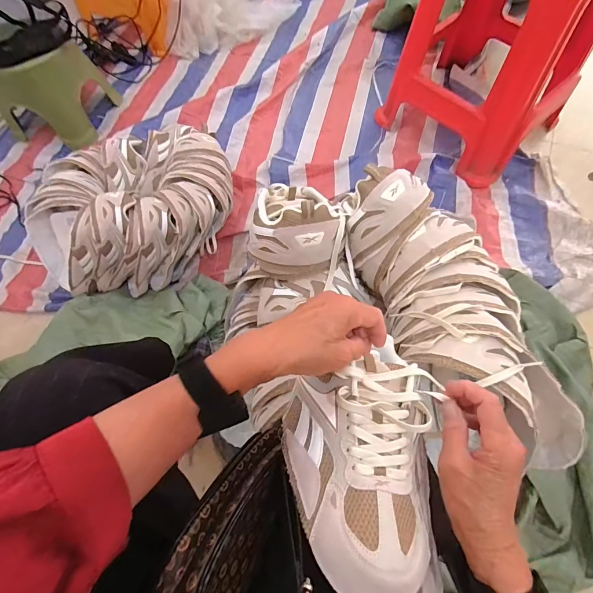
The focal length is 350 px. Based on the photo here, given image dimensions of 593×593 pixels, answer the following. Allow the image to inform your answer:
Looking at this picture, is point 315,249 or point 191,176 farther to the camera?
point 191,176

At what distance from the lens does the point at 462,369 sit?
0.371 m

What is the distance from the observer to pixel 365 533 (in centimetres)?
26.9

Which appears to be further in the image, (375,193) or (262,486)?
(375,193)

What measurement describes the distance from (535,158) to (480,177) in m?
0.158

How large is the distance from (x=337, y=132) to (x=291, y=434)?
39.35 inches

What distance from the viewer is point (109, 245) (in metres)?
0.757

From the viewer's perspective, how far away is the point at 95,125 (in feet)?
3.909

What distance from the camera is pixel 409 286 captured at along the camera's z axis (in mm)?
464

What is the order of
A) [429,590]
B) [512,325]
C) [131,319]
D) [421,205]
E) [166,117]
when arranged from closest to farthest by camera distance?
[429,590], [512,325], [421,205], [131,319], [166,117]

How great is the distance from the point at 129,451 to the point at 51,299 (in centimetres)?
87.6

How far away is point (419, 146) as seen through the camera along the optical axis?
1050mm

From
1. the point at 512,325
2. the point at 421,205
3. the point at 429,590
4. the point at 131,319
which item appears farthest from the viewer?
the point at 131,319

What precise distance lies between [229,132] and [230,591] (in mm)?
1133

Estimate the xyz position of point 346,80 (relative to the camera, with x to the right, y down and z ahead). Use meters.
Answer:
(0.169, -0.738, 1.183)

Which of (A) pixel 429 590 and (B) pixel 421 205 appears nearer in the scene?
(A) pixel 429 590

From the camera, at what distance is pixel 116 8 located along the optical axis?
1.371 meters

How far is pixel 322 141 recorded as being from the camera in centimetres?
107.8

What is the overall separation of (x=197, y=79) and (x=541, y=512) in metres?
1.519

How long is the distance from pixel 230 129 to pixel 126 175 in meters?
0.391

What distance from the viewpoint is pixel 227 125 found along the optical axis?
112.3cm

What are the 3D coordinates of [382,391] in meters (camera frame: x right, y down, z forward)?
(0.083, 0.092, 0.336)

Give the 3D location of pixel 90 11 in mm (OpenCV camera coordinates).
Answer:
(-778, -1075, 1309)
